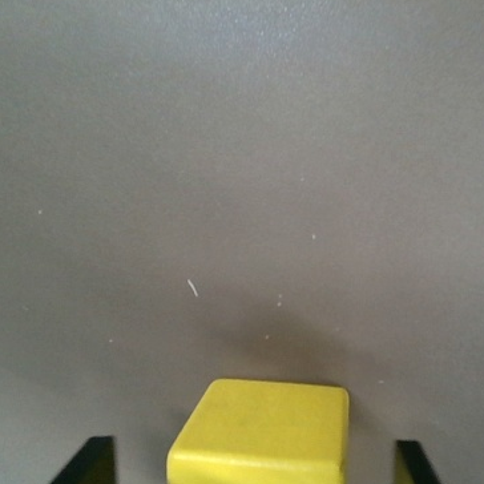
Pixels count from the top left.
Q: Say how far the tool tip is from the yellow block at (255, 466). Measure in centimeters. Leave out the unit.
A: 2.5
